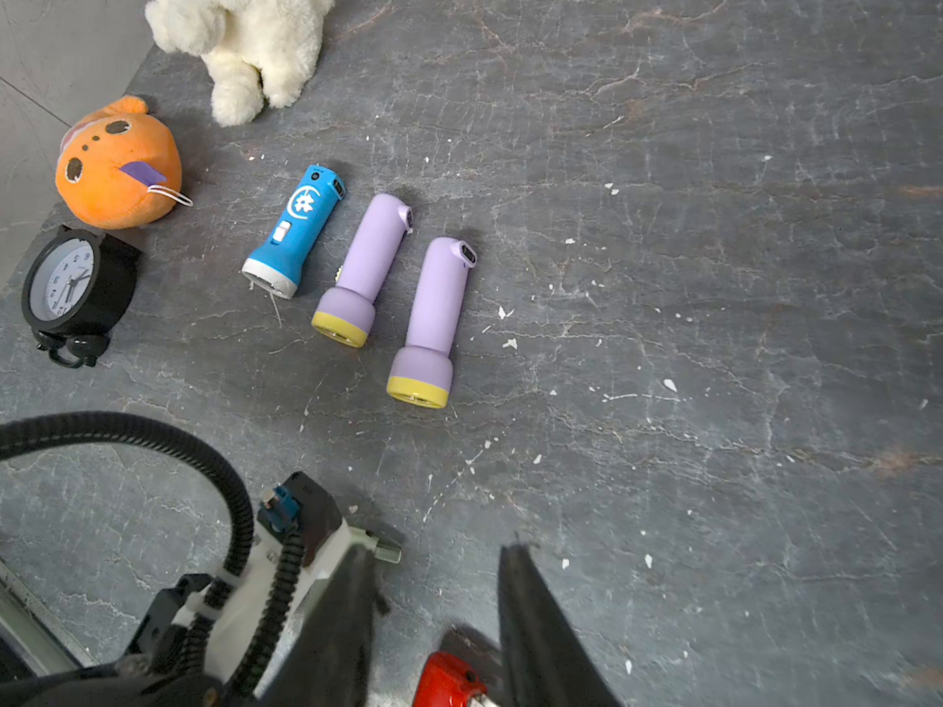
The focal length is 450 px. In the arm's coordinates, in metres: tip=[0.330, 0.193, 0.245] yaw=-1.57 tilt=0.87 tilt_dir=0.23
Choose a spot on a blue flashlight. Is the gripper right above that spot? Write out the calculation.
Blue flashlight: pixel (274, 264)
Spot straight below the gripper: (531, 518)
Gap right in the picture ~ -0.199 m
Gap up in the picture ~ 0.180 m
Picture right, in the arm's axes = (cos(yaw), sin(yaw)) = (cos(-1.57), sin(-1.57)) = (0.001, -1.000)
Picture up, in the arm's axes = (-sin(yaw), cos(yaw)) = (1.000, 0.001)
Move = gap right * picture right + gap up * picture up = -0.199 * (0.001, -1.000) + 0.180 * (1.000, 0.001) = (0.180, 0.199) m
Target = tip + move = (0.330, 0.193) + (0.180, 0.199) = (0.510, 0.392) m
Distance to move = sqrt(0.180**2 + 0.199**2) = 0.268 m
Lined up (within 0.02 m)? 0.268 >= 0.02, so no
